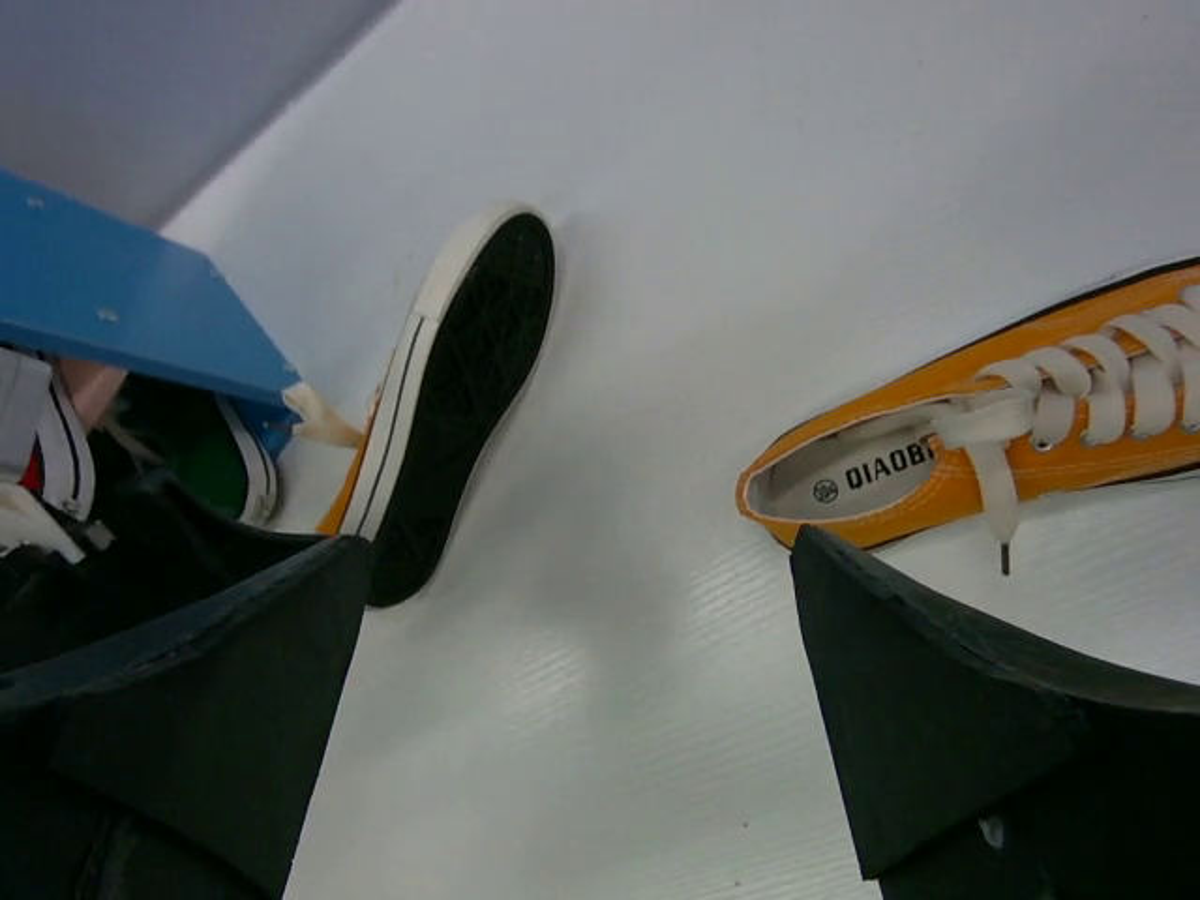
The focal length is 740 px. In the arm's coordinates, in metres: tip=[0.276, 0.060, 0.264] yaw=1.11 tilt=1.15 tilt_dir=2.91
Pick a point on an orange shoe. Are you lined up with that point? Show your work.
Orange shoe: pixel (1077, 398)
Spot straight below the gripper: (823, 590)
Gap right in the image ≈ 0.108 m
Gap up in the image ≈ 0.063 m
Image right, in the arm's axes = (cos(yaw), sin(yaw)) = (cos(1.11), sin(1.11)) = (0.445, 0.896)
Image up, in the arm's axes = (-sin(yaw), cos(yaw)) = (-0.896, 0.445)
Move = gap right · image right + gap up · image up = 0.108 · (0.445, 0.896) + 0.063 · (-0.896, 0.445) = (-0.008, 0.125) m
New position = tip + move = (0.276, 0.060) + (-0.008, 0.125) = (0.268, 0.185) m
Distance to move = √((-0.008)² + 0.125²) = 0.125 m
Lined up (within 0.02 m)? 0.125 ≥ 0.02, so no
